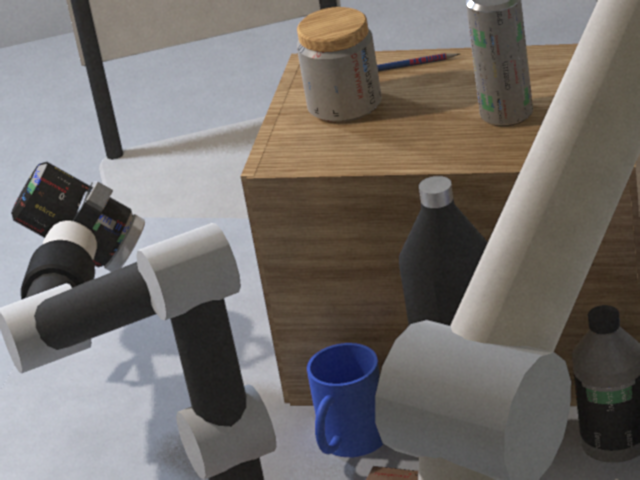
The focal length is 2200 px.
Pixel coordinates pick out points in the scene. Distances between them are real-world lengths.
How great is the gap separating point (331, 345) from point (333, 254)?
0.114 meters

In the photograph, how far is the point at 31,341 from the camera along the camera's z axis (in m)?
2.088

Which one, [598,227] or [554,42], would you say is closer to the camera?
[598,227]

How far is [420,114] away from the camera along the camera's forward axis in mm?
2216

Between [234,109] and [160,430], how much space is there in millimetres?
2308

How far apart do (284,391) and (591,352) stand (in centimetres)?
36.2

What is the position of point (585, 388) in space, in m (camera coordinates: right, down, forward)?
(0.256, 0.143, 2.121)

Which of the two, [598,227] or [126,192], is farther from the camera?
[126,192]

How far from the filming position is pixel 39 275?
2.178 m

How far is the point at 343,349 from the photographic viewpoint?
2.235 m

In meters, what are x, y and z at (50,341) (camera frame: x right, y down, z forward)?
(-0.255, 0.096, 2.086)

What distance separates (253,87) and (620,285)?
2554mm

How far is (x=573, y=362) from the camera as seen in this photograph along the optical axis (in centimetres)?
212.4

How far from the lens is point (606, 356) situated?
2099 mm

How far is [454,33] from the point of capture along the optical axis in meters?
4.707

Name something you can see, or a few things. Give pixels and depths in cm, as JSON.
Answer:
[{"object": "jar", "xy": [63, 203], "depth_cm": 231.8}]

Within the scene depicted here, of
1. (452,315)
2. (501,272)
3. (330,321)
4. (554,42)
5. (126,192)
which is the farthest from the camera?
(554,42)

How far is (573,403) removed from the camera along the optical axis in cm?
223.8
